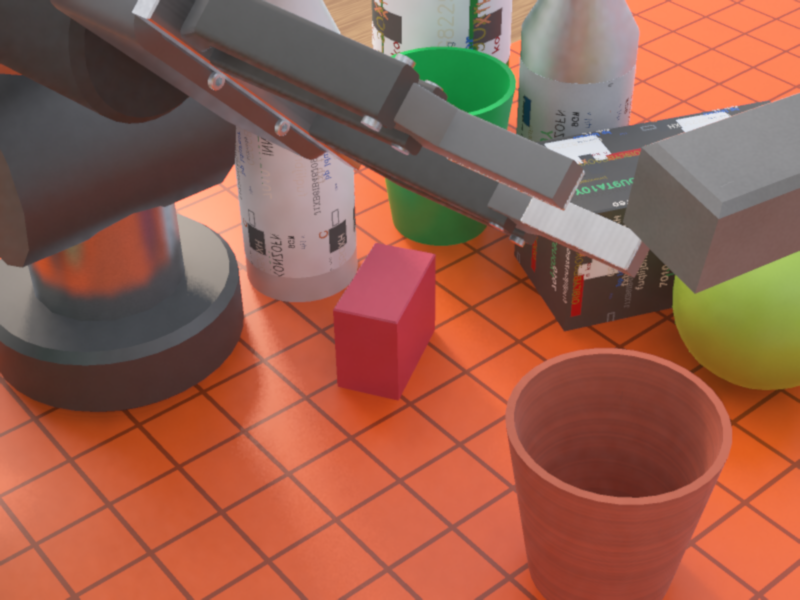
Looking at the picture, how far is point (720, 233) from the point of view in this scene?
254 mm

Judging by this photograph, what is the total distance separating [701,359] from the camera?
55.2cm

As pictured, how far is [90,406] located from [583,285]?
22.8 cm

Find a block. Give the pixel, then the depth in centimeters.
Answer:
(385, 321), 53.7 centimeters

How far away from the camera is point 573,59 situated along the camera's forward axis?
0.603m

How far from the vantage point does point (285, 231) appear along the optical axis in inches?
23.41

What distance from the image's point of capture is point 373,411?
0.559 metres

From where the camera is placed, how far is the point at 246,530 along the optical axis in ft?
1.661

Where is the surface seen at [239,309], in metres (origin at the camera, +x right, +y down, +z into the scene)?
(-0.074, 0.004, 0.590)

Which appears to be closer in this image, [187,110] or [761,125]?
[761,125]

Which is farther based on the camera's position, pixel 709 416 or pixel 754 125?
pixel 709 416

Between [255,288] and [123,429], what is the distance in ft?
0.361

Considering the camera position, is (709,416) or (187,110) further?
(187,110)

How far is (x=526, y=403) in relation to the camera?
46.1 centimetres

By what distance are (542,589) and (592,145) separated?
0.226 meters

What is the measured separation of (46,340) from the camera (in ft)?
1.791

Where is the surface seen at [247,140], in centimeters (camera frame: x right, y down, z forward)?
(-6.9, -7.2, 57.1)

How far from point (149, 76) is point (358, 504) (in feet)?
0.702
